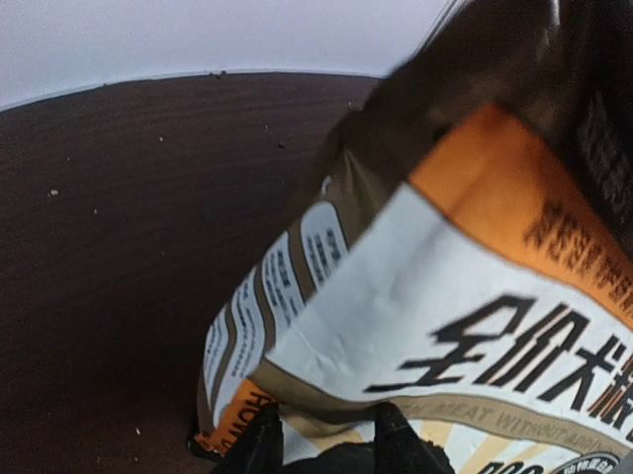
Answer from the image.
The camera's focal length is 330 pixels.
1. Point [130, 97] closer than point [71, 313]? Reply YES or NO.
NO.
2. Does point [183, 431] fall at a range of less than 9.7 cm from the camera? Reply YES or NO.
NO.
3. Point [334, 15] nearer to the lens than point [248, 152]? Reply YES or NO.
NO.
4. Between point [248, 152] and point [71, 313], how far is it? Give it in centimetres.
26.6
